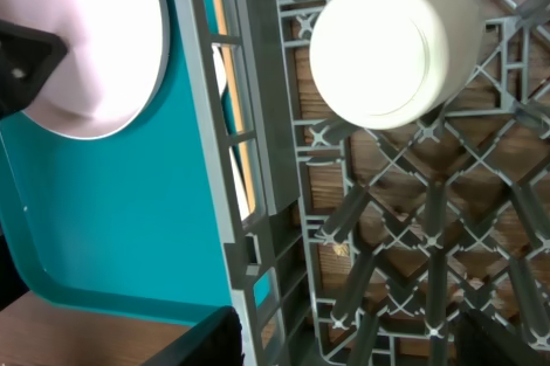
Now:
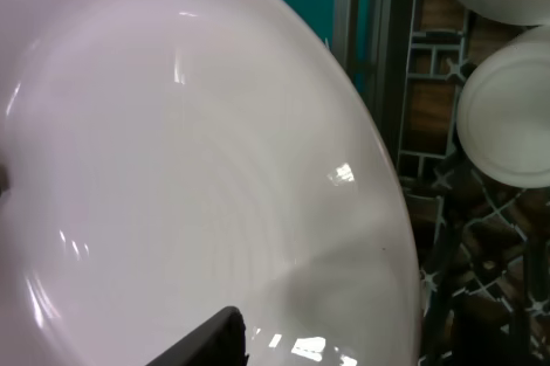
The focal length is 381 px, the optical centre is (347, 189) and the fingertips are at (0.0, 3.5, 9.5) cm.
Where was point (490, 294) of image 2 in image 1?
[404, 243]
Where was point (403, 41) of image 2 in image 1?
[269, 11]
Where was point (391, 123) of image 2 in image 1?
[276, 97]
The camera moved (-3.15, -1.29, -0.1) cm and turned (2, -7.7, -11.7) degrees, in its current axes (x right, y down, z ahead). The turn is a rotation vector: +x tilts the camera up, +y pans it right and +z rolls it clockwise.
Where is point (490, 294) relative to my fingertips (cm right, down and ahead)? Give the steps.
Match in image 1: (404, 243)
Lens distortion: small
Corrected for the turn = (404, 243) rotated by (-2, 7.7, 11.7) degrees = (444, 274)
Shift in x = 444 - 490 = -46 px
Pixels from centre = 444 - 347 = 97 px
Depth = (focal length * move right - pixels from centre * move ahead) / shift = (381 * (-3.15) - 97 * (-0.1)) / (-46) = (-1200.15 - (-9.7)) / (-46) = -1190.45 / (-46) = 25.9 cm
Right of the camera = (x - centre x) * depth / focal length = (490 - 347) * 25.9 / 381 = 9.7 cm
Down from the camera = (y - centre y) * depth / focal length = (294 - 189) * 25.9 / 381 = 7.1 cm
From the fingertips = (right, down, depth) - fingertips = (9.7, 7.1, 25.9) - (0.0, 3.5, 9.5) = (9.7, 3.6, 16.4) cm
Between the fingers? no
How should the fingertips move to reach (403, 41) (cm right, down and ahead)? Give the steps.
Match in image 1: (269, 11)
Lens distortion: small
Corrected for the turn = (269, 11) rotated by (-2, 7.7, 11.7) degrees = (357, 22)
Shift in x = 357 - 403 = -46 px
Pixels from centre = 357 - 347 = 10 px
Depth = (focal length * move right - pixels from centre * move ahead) / shift = (381 * (-3.15) - 10 * (-0.1)) / (-46) = (-1200.15 - (-1)) / (-46) = -1199.15 / (-46) = 26.1 cm
Right of the camera = (x - centre x) * depth / focal length = (403 - 347) * 26.1 / 381 = 3.8 cm
Down from the camera = (y - centre y) * depth / focal length = (41 - 189) * 26.1 / 381 = -10.1 cm
From the fingertips = (right, down, depth) - fingertips = (3.8, -10.1, 26.1) - (0.0, 3.5, 9.5) = (3.8, -13.6, 16.6) cm
Between the fingers? no
